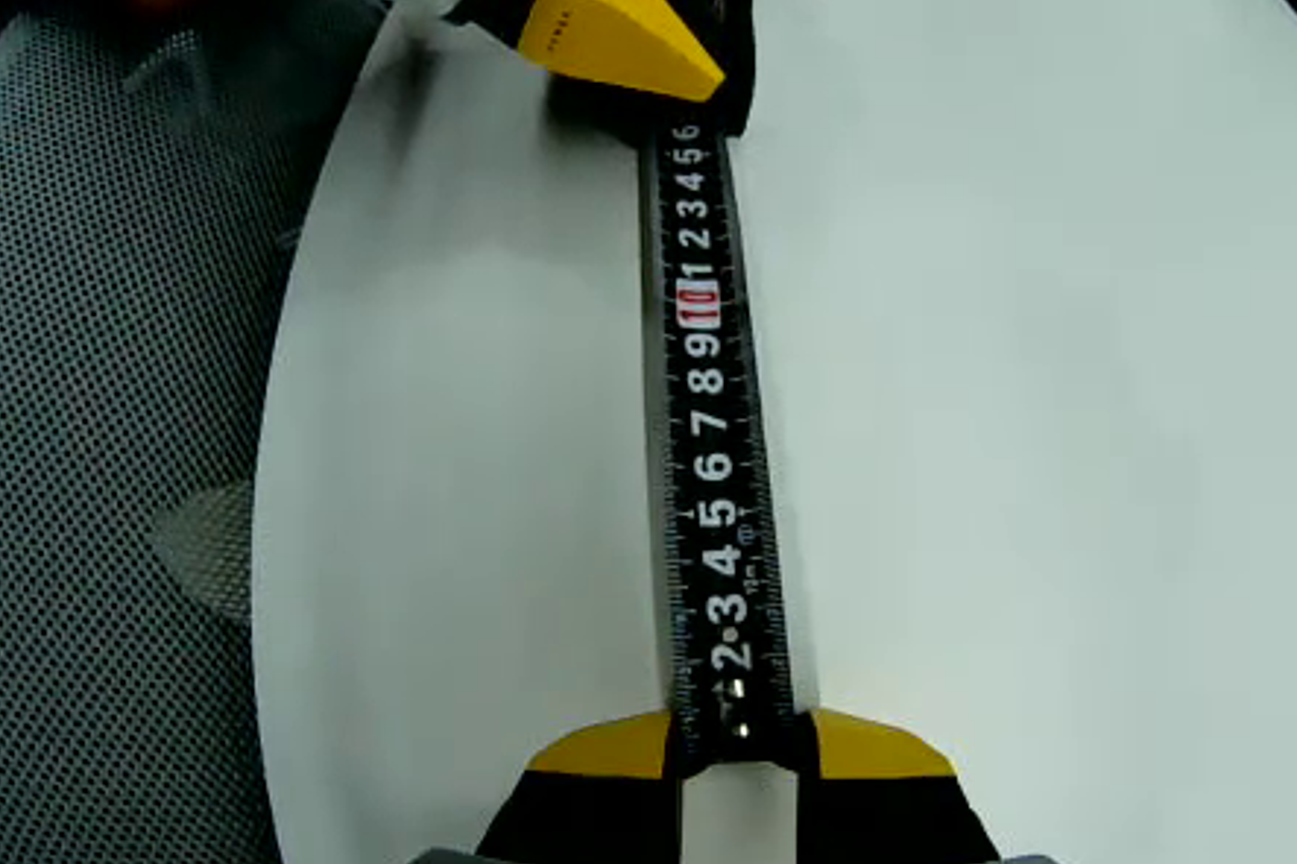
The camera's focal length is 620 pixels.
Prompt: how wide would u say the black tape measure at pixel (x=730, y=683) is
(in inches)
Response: 0.9 inches

